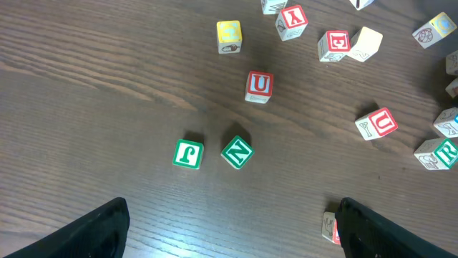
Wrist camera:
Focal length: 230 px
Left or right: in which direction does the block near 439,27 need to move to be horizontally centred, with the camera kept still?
Left
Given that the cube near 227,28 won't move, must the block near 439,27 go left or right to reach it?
Left
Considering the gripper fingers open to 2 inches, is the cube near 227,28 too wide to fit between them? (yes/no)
No
